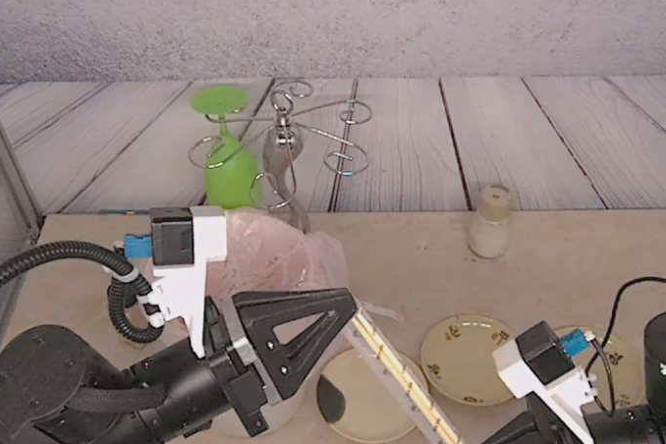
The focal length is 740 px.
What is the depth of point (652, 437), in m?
0.529
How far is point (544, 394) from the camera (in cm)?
51.4
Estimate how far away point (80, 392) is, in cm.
40.4
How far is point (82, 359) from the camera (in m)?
0.410
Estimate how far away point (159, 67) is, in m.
1.070
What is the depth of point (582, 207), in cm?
126.8
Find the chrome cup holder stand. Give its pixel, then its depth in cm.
(286, 126), 92.4 cm
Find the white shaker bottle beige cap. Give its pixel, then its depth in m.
(489, 234), 1.166 m
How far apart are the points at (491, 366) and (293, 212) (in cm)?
57.3
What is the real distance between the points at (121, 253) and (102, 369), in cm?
7.3
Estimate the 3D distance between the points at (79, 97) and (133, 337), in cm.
73.3
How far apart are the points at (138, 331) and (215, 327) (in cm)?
5.3
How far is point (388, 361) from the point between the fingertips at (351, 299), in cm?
5.5
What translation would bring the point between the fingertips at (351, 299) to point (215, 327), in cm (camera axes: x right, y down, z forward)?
-8.7, 1.7, -3.6
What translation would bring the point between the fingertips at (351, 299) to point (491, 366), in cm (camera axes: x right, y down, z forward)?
9.9, 4.8, 1.2
